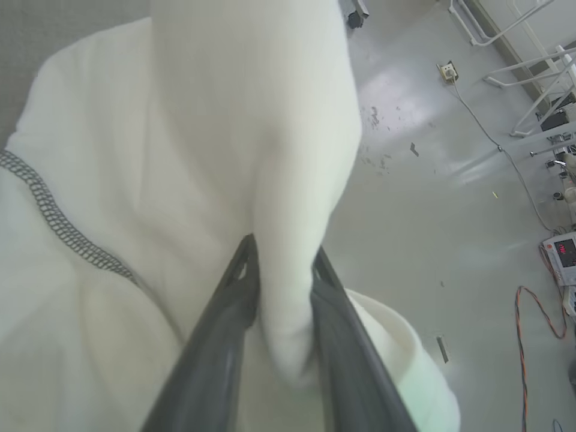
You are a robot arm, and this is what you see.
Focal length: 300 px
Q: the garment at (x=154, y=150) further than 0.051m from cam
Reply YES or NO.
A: YES
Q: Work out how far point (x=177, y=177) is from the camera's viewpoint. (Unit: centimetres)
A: 12.3cm
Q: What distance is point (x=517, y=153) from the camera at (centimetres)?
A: 185.7cm
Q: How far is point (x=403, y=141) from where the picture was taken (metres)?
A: 1.183m
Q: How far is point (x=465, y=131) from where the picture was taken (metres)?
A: 1.539m
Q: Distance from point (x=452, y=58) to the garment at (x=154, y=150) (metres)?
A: 2.103m
